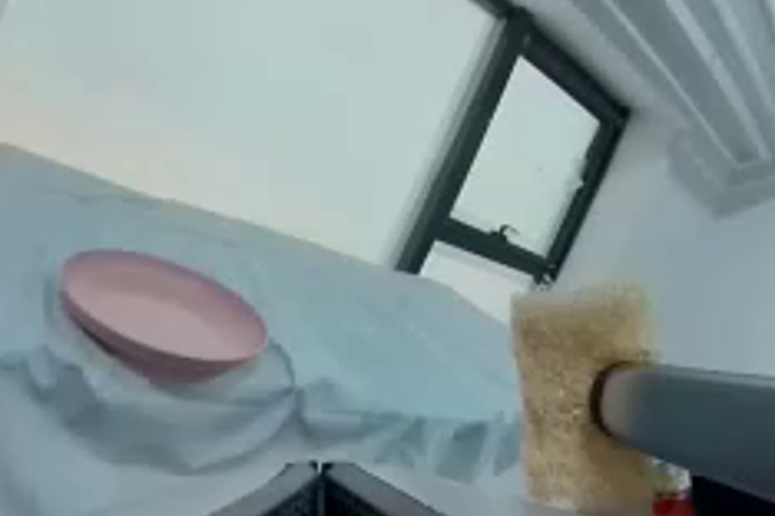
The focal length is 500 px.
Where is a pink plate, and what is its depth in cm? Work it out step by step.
Location: (157, 315)
Edges: (63, 268), (247, 359)
Size in the image = √((247 - 63)² + (359 - 268)²) = 205 px
True size ≈ 23.4 cm
Depth = focal length × true size / size in the image = 500 × 23.4 / 205 = 57.1 cm
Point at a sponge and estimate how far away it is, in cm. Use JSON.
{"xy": [568, 339], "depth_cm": 14.3}
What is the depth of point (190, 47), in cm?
136.5
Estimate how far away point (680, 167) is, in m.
2.016
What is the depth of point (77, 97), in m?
1.287
